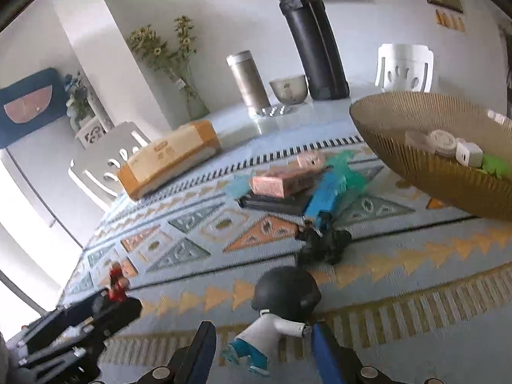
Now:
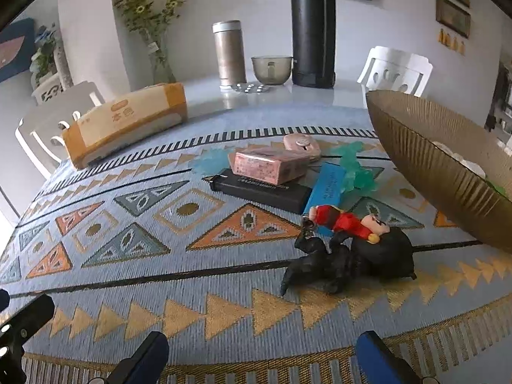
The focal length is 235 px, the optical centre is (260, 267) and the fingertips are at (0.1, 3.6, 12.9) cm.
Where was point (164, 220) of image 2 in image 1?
[206, 234]
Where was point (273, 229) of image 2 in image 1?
[284, 230]
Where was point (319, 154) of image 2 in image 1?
[323, 166]
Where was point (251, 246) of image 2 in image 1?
[267, 244]
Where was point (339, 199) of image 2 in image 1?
[334, 201]
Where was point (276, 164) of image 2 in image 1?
[279, 182]
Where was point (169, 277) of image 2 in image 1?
[210, 272]
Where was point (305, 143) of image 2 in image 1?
[313, 158]
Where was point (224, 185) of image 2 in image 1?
[249, 203]
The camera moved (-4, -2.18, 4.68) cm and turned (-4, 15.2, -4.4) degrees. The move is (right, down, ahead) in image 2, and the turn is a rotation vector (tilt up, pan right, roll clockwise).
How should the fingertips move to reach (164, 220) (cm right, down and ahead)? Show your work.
In image 1: (206, 234)
Lens distortion: too large to triangulate
Estimated depth ≈ 17.4 cm
Right of the camera ≈ -7.7 cm
Down from the camera ≈ -3.8 cm
From the fingertips = (right, down, depth) − fingertips = (-7.7, -3.8, 17.4) − (0.1, 3.6, 12.9) = (-7.8, -7.4, 4.5) cm
Between the fingers? no
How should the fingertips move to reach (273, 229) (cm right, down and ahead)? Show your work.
In image 1: (284, 230)
Lens distortion: small
Corrected for the turn = (284, 230) rotated by (4, -15.2, 4.4) degrees = (225, 212)
Disparity in x = 225 − 273 = -48 px
Pixels from centre = 225 − 260 = -35 px
Depth = (focal length × move right − pixels from centre × move ahead) ÷ disparity = (235 × (-4) − (-35) × 4.68) ÷ (-48) = (-940 − (-163.8)) ÷ (-48) = -776.2 ÷ (-48) = 16.2 cm
Right of the camera = (x − centre x) × depth ÷ focal length = (273 − 260) × 16.2 ÷ 235 = 0.9 cm
Down from the camera = (y − centre y) × depth ÷ focal length = (229 − 267) × 16.2 ÷ 235 = -2.6 cm
From the fingertips = (right, down, depth) − fingertips = (0.9, -2.6, 16.2) − (0.1, 3.6, 12.9) = (0.8, -6.2, 3.3) cm
Between the fingers? no
